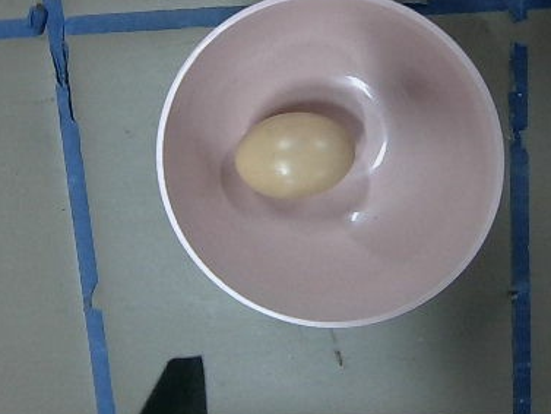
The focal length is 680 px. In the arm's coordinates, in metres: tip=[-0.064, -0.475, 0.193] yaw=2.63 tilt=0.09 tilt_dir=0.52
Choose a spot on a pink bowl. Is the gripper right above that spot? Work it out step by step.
Pink bowl: pixel (355, 253)
Where the gripper would land: (390, 178)
Offset right in the picture ≈ -0.017 m
Offset up in the picture ≈ -0.035 m
Picture right, in the arm's axes = (cos(yaw), sin(yaw)) = (cos(2.63), sin(2.63)) = (-0.872, 0.490)
Picture up, in the arm's axes = (-sin(yaw), cos(yaw)) = (-0.490, -0.872)
Move = offset right × picture right + offset up × picture up = -0.017 × (-0.872, 0.490) + (-0.035) × (-0.490, -0.872) = (0.032, 0.022) m
New position = tip + move = (-0.064, -0.475) + (0.032, 0.022) = (-0.032, -0.453) m
Length of the move = √(0.032² + 0.022²) = 0.039 m
Lined up (within 0.02 m)? 0.039 ≥ 0.02, so no
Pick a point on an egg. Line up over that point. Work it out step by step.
Egg: pixel (294, 154)
Where the gripper would land: (390, 178)
Offset right in the picture ≈ -0.045 m
Offset up in the picture ≈ 0.017 m
Picture right, in the arm's axes = (cos(yaw), sin(yaw)) = (cos(2.63), sin(2.63)) = (-0.872, 0.490)
Picture up, in the arm's axes = (-sin(yaw), cos(yaw)) = (-0.490, -0.872)
Move = offset right × picture right + offset up × picture up = -0.045 × (-0.872, 0.490) + 0.017 × (-0.490, -0.872) = (0.031, -0.037) m
New position = tip + move = (-0.064, -0.475) + (0.031, -0.037) = (-0.033, -0.512) m
Length of the move = √(0.031² + (-0.037)²) = 0.048 m
Already lined up (within 0.02 m)? 0.048 ≥ 0.02, so no
